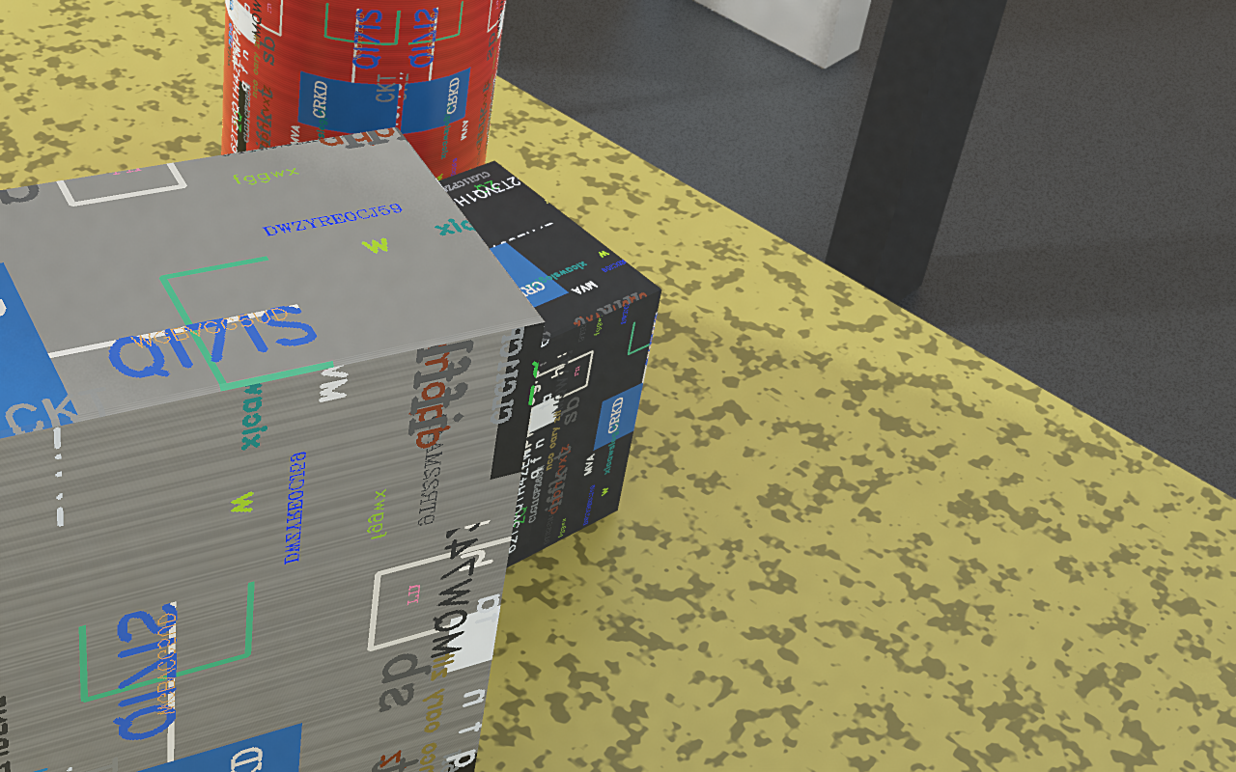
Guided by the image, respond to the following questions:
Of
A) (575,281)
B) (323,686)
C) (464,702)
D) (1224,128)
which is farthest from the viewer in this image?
(1224,128)

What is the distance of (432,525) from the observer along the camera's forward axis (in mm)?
357

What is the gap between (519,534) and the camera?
1.759ft

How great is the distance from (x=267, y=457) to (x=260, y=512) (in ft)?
0.04

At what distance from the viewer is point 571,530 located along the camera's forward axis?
0.55 metres

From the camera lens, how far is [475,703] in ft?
1.30

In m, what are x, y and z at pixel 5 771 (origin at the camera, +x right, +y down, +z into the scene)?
(-0.103, 0.065, 0.344)

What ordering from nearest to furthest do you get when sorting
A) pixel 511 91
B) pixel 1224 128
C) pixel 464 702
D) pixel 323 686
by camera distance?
pixel 323 686
pixel 464 702
pixel 511 91
pixel 1224 128

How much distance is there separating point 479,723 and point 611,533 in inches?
6.36

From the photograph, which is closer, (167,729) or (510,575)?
(167,729)

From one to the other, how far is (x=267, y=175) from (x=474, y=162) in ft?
0.73

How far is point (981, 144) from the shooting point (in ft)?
8.37

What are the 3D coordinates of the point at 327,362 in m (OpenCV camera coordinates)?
(-0.046, -0.004, 0.321)

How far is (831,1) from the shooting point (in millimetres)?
2578

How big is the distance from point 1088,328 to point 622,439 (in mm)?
1811

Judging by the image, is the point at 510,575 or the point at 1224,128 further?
the point at 1224,128

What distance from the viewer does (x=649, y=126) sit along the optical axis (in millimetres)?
2467

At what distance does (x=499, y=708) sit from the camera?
0.50 m

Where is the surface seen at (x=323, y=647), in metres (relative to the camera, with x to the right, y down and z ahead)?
(-0.053, 0.047, 0.364)

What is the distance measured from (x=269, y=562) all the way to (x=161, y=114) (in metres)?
0.37

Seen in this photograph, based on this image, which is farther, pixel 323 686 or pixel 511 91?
pixel 511 91

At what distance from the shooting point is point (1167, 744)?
52.8 cm
